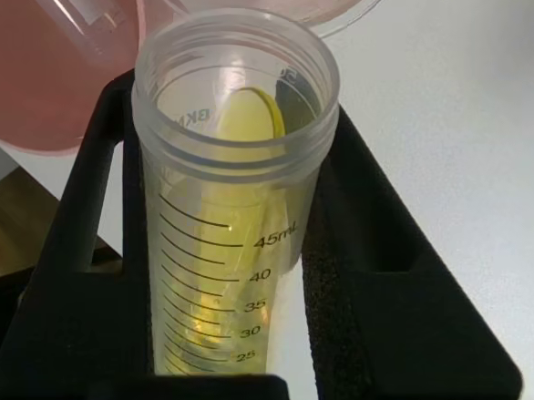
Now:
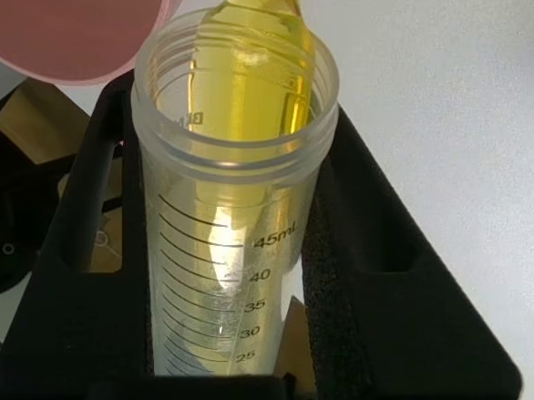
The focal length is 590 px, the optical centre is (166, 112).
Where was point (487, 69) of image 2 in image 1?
[407, 142]
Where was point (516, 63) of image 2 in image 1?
[429, 135]
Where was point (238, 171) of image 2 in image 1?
moved
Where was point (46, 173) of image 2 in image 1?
[5, 287]
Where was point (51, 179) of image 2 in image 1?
[9, 292]
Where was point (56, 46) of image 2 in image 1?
[39, 124]
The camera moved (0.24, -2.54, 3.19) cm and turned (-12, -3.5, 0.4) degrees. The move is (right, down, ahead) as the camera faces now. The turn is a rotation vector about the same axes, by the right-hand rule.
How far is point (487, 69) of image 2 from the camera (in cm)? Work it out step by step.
In image 1: (407, 142)
Lens distortion: small
With the camera's turn undone = (407, 142) rotated by (12, 3.5, -0.4) degrees = (453, 15)
Disparity in y = 15 - 69 = -54 px
Pixels from centre = 15 - 112 = -97 px
Depth = (focal length * move down - pixels from centre * move ahead) / disparity = (590 * (-2.54) - (-97) * 3.19) / (-54) = (-1498.6 - (-309.43)) / (-54) = -1189.17 / (-54) = 22.0 cm
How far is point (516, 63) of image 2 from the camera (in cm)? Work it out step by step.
In image 1: (429, 135)
Lens distortion: small
With the camera's turn undone = (429, 135) rotated by (12, 3.5, -0.4) degrees = (478, 7)
Disparity in y = 7 - 63 = -56 px
Pixels from centre = 7 - 112 = -105 px
Depth = (focal length * move down - pixels from centre * move ahead) / disparity = (590 * (-2.54) - (-105) * 3.19) / (-56) = (-1498.6 - (-334.95)) / (-56) = -1163.65 / (-56) = 20.8 cm
